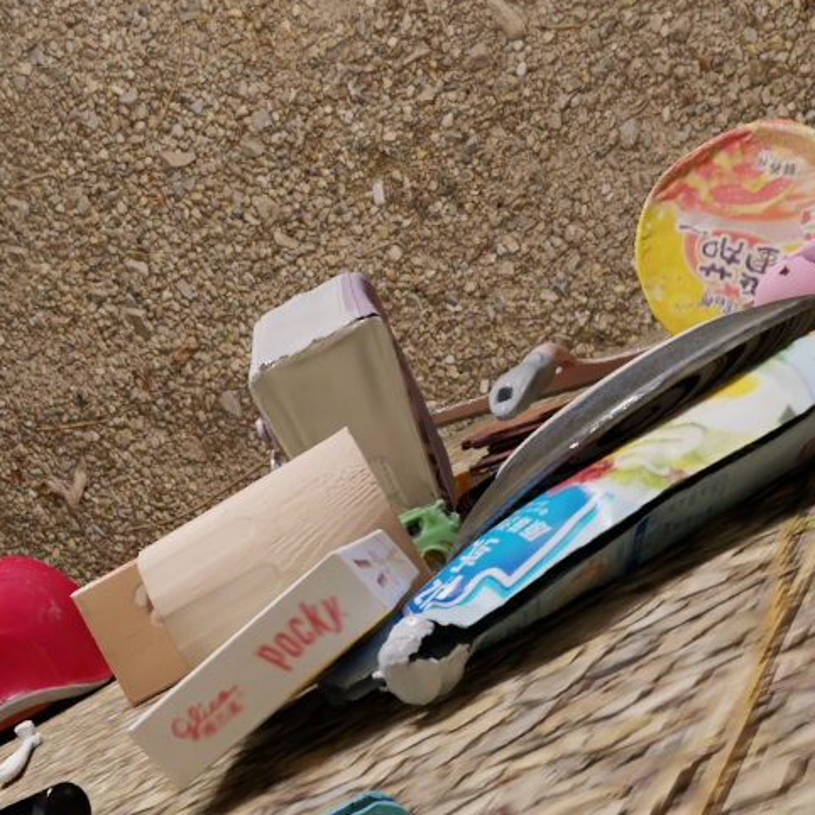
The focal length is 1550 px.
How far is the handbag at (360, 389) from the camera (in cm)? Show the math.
Endpoints: (297, 294), (397, 513)
Actual span ~ 14.2 cm
Span in the image = sqrt((397 - 297)**2 + (513 - 294)**2) = 241 px
Distance from the camera = focal length * actual span / span in the image = 1550 * 14.2 / 241 = 91.3 cm
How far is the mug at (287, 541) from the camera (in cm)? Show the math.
Endpoints: (158, 619), (384, 488)
Actual span ~ 11.2 cm
Span in the image = sqrt((384 - 158)**2 + (619 - 488)**2) = 261 px
Distance from the camera = focal length * actual span / span in the image = 1550 * 11.2 / 261 = 66.5 cm
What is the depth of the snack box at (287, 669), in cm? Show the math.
Endpoints: (152, 762), (400, 549)
Actual span ~ 11.1 cm
Span in the image = sqrt((400 - 152)**2 + (762 - 549)**2) = 327 px
Distance from the camera = focal length * actual span / span in the image = 1550 * 11.1 / 327 = 52.6 cm
